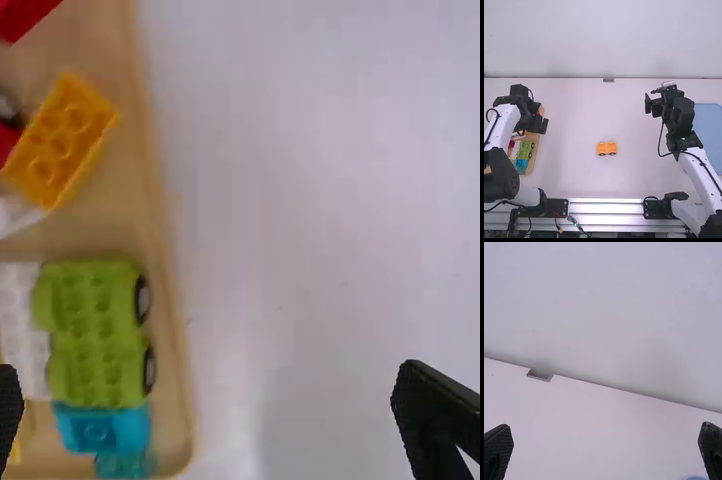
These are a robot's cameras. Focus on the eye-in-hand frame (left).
Question: What's the approach distance from the fingertips to the turquoise block at (x=106, y=431)? Reply in plain English.
Answer: The approach depth from the fingertips to the turquoise block at (x=106, y=431) is about 9.5 cm.

Question: Is the studded yellow block at (x=60, y=140) or the wooden tray at (x=175, y=380) nearer my end effector? Reply in plain English.
Answer: In the comparison of the studded yellow block at (x=60, y=140) and the wooden tray at (x=175, y=380), the gripper's nearest is the studded yellow block.

Question: Looking at the gripper, is the white block at (x=23, y=324) off to its left or its right? Reply in plain English.
Answer: From the hand's current position, the white block at (x=23, y=324) is to the left.

Question: Horizontal alignment with the turquoise block at (x=106, y=431) requires moving which way, left or right? Reply in plain English.
Answer: Relative to the end effector, the turquoise block at (x=106, y=431) falls on the left.

